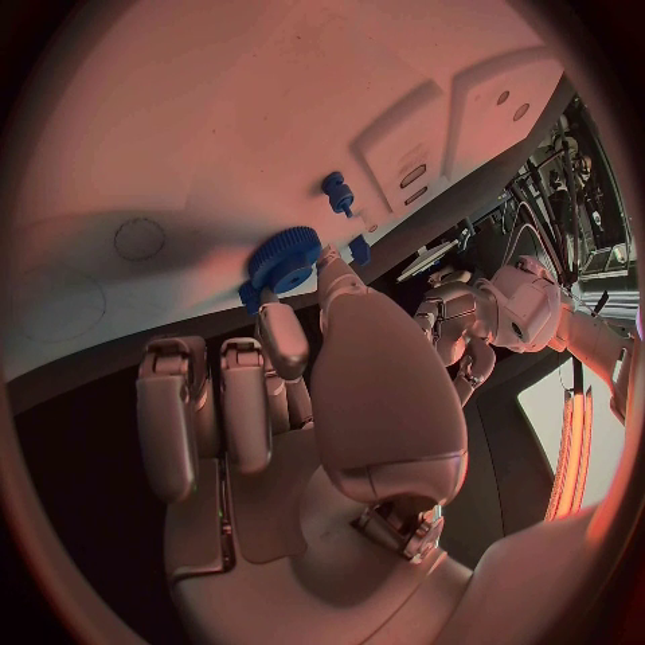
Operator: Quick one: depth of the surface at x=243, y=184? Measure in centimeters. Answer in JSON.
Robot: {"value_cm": 7}
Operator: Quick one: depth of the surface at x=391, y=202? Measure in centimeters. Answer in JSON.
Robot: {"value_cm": 13}
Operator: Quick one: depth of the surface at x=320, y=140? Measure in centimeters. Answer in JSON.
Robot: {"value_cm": 6}
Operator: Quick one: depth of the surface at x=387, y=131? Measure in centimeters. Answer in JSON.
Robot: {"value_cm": 6}
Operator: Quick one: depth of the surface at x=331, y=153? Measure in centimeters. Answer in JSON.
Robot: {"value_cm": 7}
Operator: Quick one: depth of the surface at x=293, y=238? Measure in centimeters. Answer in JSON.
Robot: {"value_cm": 11}
